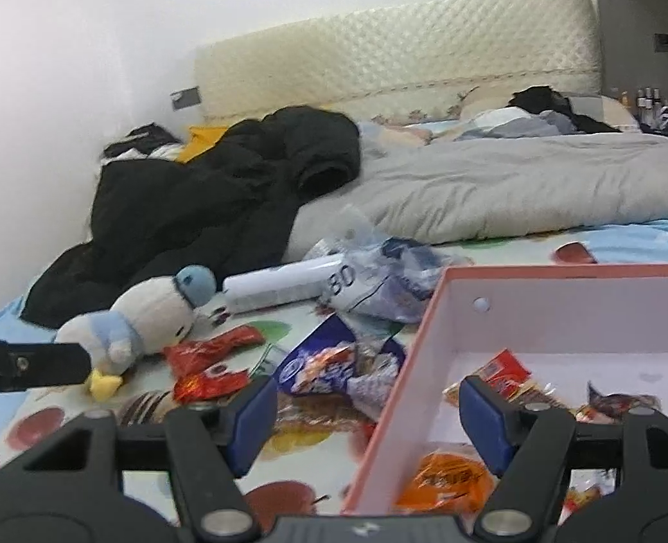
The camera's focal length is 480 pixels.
Which has the larger distance to the camera, the spot at (137, 33) or the spot at (27, 268)?
Answer:
the spot at (137, 33)
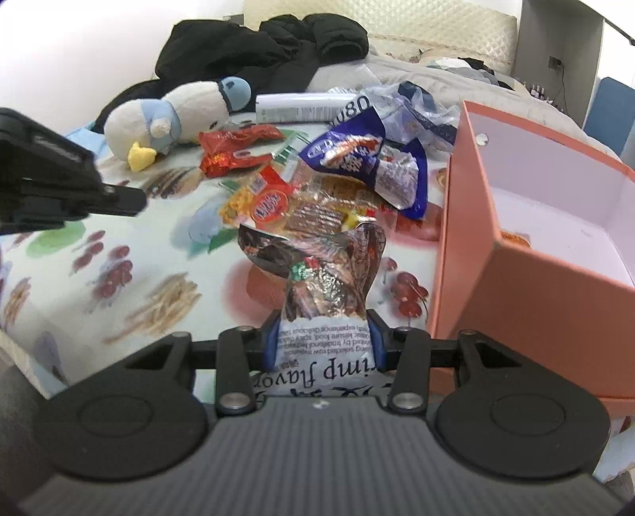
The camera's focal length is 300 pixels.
Which has the larger distance to the camera, the spot at (108, 310) or the spot at (230, 99)?
Answer:
the spot at (230, 99)
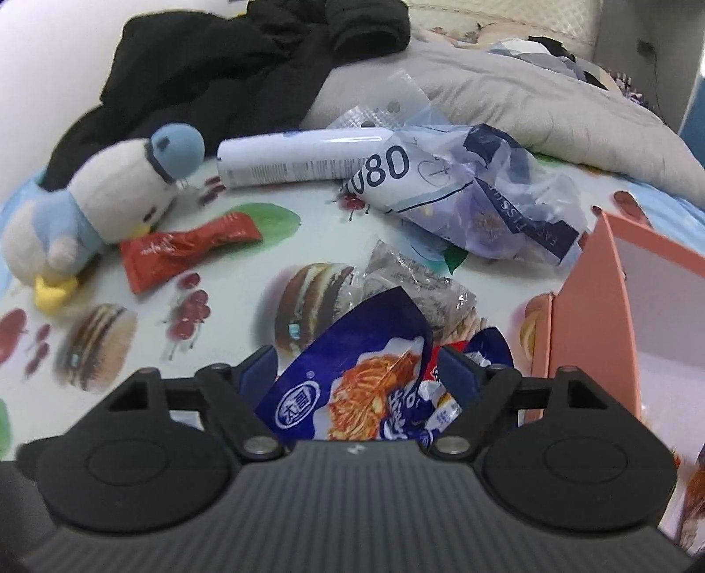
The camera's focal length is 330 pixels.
Which has the larger distance to the camera, the spot at (264, 38) or the spot at (358, 349)?
Answer:
the spot at (264, 38)
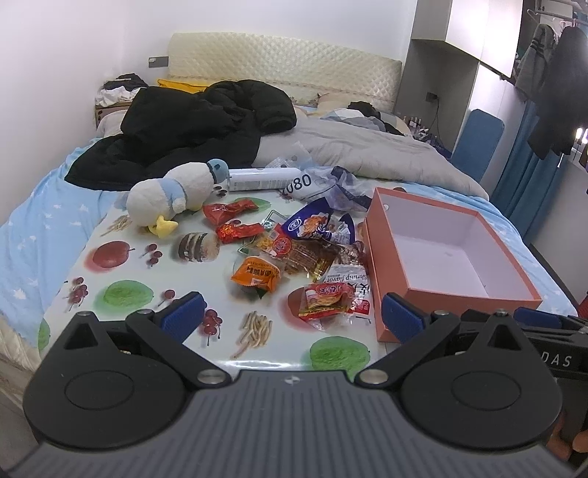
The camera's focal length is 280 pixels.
Which has the larger distance to the camera, the spot at (499, 220) or the spot at (299, 26)?
Answer:
the spot at (299, 26)
